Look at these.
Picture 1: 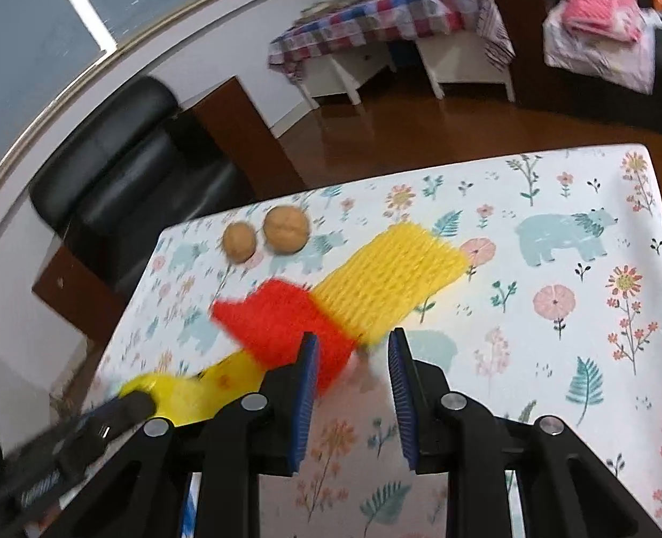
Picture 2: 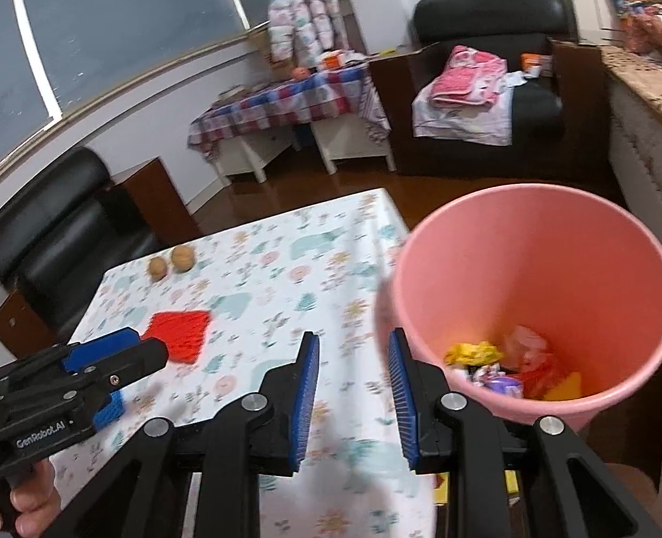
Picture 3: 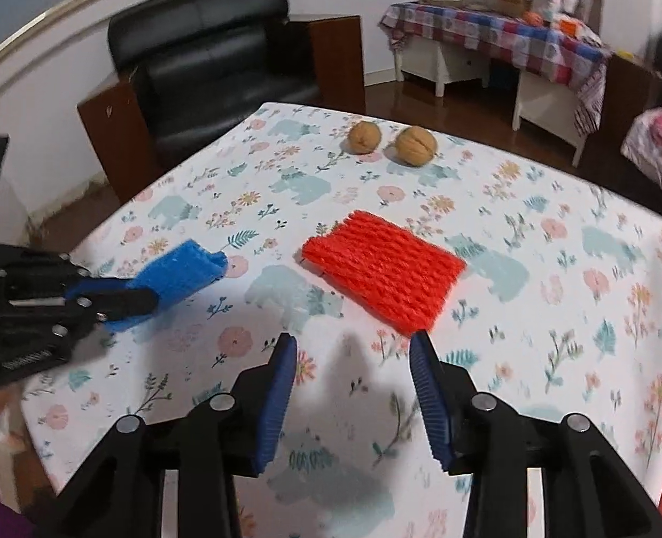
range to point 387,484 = 130 mm.
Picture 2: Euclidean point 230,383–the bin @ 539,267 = 327 mm.
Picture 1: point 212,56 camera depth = 1393 mm.
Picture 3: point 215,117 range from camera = 880 mm.
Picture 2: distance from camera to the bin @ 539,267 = 302 mm.
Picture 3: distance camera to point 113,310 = 160 mm.
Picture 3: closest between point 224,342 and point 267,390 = Point 267,390.
